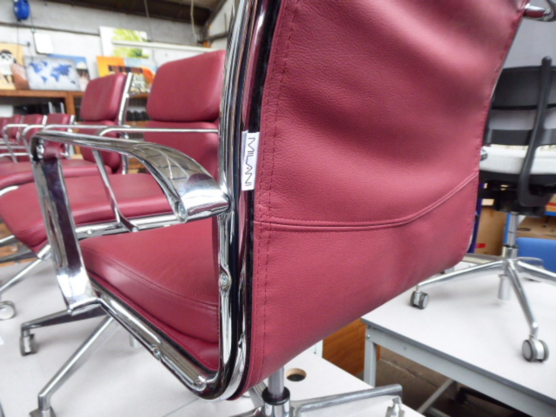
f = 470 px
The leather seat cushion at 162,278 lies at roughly 34 in from the camera.
